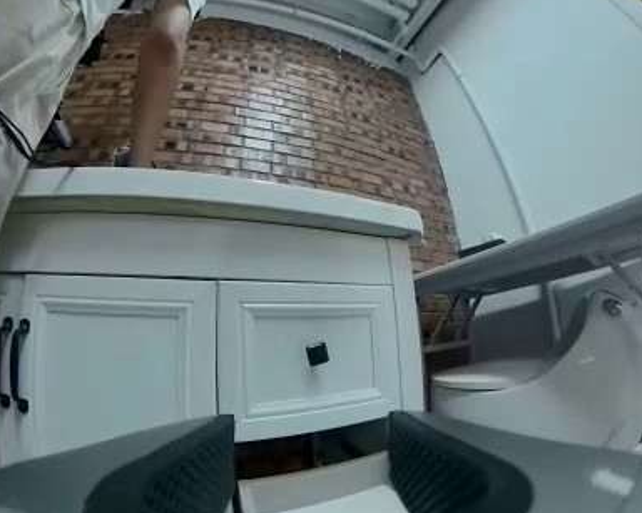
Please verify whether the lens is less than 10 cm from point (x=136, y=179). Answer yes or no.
No.

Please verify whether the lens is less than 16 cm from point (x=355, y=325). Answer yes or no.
No.

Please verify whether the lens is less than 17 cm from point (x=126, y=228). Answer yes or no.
No.

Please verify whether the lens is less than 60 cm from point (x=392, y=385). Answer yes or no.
Yes.

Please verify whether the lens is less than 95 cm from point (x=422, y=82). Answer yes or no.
No.

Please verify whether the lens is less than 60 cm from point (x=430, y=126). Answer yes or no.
No.

